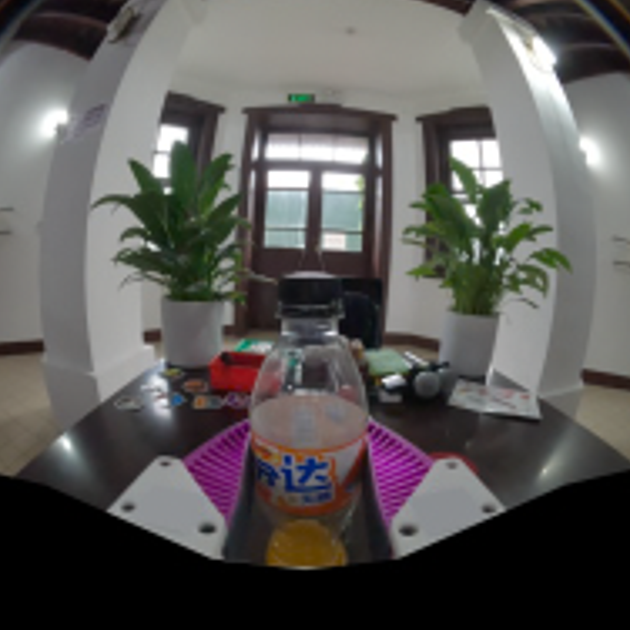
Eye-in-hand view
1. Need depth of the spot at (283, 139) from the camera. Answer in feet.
About 11.6 feet.
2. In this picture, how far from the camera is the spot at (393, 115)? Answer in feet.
About 9.9 feet.
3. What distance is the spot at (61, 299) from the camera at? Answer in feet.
About 3.2 feet.
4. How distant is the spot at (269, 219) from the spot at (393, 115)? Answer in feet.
About 7.2 feet.
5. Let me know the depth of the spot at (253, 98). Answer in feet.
About 10.1 feet.
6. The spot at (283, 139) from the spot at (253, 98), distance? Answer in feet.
About 2.5 feet.
